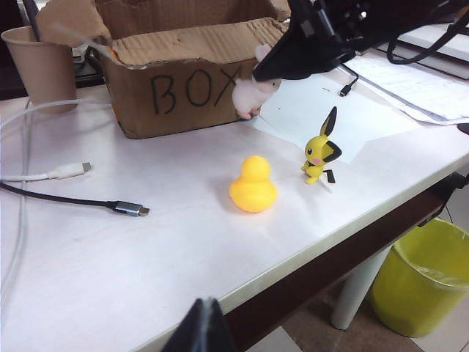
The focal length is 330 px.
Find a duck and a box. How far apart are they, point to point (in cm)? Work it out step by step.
Duck: at (253, 192), depth ~ 29.6 cm
Box: at (181, 51), depth ~ 29.7 cm
Gap across the image ~ 14.1 cm
Depth gap = 29.7 - 29.6 = 0.1 cm
Total distance = sqrt(gap across the image**2 + depth gap**2) = sqrt(14.1**2 + 0.1**2) = 14.1 cm
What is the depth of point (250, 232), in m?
0.29
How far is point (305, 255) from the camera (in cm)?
28.4
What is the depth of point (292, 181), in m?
0.36
